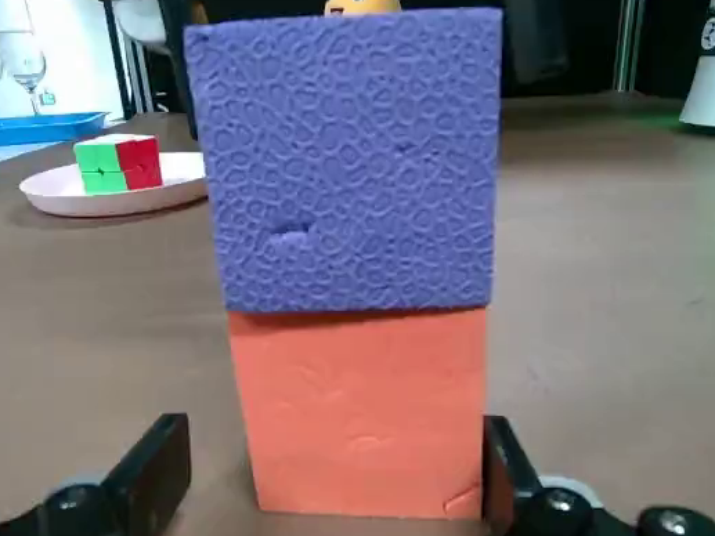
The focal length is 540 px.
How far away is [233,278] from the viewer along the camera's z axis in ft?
0.39

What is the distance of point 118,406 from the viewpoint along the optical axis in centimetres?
19.7

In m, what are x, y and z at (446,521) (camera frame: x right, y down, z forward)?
(0.023, 0.067, 0.142)

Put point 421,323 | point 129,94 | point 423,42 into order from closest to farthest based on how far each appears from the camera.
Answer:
point 423,42 < point 421,323 < point 129,94

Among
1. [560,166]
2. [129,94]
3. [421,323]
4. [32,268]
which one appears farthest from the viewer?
[129,94]

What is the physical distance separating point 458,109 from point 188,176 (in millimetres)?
469

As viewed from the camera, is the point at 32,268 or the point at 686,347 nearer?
the point at 686,347

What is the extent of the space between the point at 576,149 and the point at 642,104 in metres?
0.55

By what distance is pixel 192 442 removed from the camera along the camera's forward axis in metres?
0.18

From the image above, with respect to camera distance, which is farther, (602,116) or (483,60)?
(602,116)

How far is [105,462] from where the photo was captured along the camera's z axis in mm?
170

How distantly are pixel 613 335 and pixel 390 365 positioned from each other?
141 mm

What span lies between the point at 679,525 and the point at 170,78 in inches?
53.99

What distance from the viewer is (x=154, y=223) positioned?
42.0cm

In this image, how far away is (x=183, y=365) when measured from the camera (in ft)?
0.73

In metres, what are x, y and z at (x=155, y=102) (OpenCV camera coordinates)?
(-0.483, -0.396, 1.275)

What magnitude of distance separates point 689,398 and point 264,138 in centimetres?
16.9

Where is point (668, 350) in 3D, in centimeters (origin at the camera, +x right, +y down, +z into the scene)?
(12.5, 3.3, 21.3)

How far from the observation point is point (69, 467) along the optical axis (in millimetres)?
169

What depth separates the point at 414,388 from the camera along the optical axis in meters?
0.13

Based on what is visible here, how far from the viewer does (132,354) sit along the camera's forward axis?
9.13 inches

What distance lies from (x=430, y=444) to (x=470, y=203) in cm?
6.3

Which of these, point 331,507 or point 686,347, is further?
point 686,347
